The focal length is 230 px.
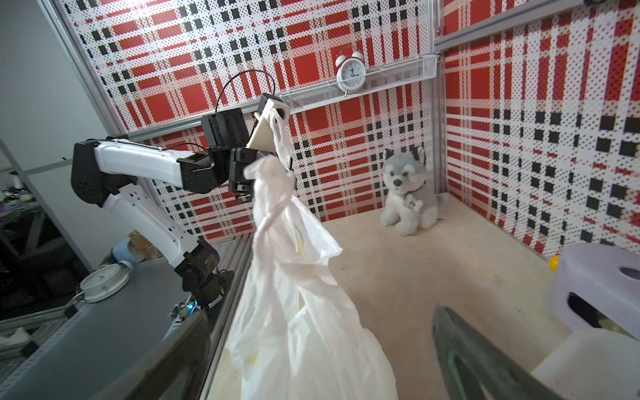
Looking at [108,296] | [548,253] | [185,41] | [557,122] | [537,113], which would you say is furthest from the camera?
[108,296]

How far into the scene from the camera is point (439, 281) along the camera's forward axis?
51.7 centimetres

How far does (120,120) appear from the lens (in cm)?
73.8

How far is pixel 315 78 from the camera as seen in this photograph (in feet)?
2.392

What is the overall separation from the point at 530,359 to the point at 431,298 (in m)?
0.160

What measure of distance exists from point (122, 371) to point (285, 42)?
86.3cm

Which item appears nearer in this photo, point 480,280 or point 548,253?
point 480,280

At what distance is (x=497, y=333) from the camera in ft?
1.301

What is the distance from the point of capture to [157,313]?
62.8 cm

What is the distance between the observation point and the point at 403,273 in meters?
0.561

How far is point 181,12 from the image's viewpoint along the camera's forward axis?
0.647 m

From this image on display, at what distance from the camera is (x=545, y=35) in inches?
16.34

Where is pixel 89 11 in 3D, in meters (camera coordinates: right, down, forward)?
(-0.644, -0.489, 0.638)

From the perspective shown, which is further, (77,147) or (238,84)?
(238,84)

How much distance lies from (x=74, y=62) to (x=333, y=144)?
2.605 feet

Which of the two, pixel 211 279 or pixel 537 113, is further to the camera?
pixel 211 279

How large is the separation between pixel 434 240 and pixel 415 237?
48 mm

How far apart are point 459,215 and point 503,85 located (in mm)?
343

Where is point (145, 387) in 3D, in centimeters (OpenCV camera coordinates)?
(-4.7, 4.7, 6.3)

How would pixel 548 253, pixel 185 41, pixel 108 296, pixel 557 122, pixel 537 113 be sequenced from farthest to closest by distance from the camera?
pixel 108 296 > pixel 185 41 > pixel 548 253 > pixel 537 113 > pixel 557 122

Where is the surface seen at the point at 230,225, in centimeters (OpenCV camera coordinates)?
(-34.1, 9.1, 88.8)

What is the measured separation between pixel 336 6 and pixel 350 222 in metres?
0.617

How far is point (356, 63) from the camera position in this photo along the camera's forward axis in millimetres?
630
